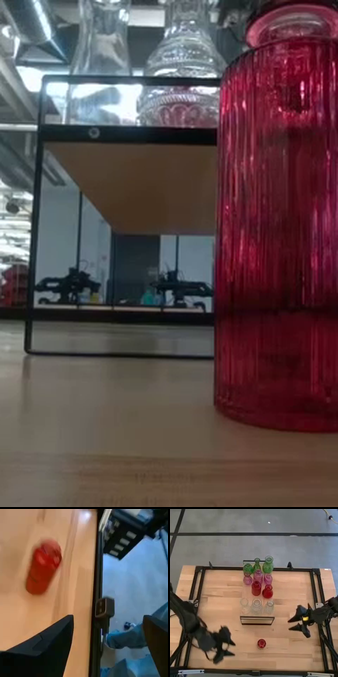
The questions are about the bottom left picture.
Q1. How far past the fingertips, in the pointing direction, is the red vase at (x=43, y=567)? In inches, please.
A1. 6.4 inches

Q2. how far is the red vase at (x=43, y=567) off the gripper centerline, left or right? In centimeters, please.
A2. 9.7 centimeters left

